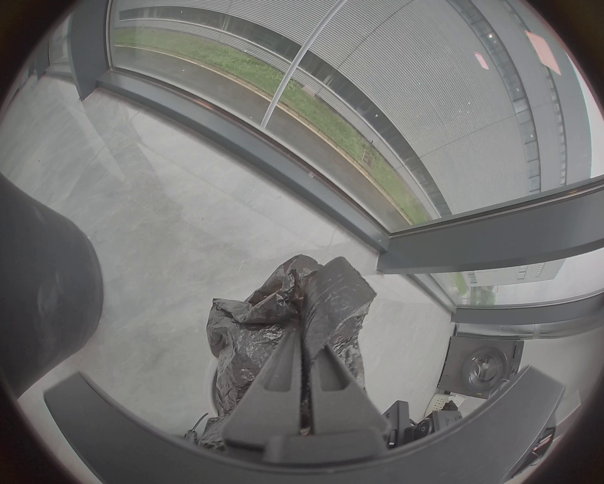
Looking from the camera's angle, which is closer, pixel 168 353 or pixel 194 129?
pixel 168 353

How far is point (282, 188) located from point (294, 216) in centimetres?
9.9

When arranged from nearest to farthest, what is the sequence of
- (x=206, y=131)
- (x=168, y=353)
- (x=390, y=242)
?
(x=168, y=353) < (x=206, y=131) < (x=390, y=242)

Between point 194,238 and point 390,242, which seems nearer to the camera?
point 194,238

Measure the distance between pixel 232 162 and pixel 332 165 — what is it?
31.3 cm

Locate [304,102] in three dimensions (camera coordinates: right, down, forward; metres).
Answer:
(0.006, -0.414, 0.388)

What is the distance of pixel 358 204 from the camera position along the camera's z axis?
0.579 meters

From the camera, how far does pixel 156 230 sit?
1.021 ft

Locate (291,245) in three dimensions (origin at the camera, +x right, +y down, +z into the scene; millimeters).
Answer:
(-31, 6, 485)

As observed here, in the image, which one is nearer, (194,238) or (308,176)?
(194,238)

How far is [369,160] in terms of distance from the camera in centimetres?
49.8

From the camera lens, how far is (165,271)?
312 mm

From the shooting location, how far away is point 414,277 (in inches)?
30.54

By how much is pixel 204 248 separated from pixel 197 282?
0.276 ft

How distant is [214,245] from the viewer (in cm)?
38.0

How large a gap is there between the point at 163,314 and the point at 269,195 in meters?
0.423

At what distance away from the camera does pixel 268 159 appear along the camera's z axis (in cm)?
43.6

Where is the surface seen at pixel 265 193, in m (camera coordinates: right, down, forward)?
(-0.109, -0.145, 0.466)

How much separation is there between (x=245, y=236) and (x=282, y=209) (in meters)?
0.141

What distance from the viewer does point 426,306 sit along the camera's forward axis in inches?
35.17

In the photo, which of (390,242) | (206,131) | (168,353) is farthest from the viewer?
(390,242)

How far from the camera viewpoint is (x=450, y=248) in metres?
0.420

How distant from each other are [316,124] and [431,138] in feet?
1.103
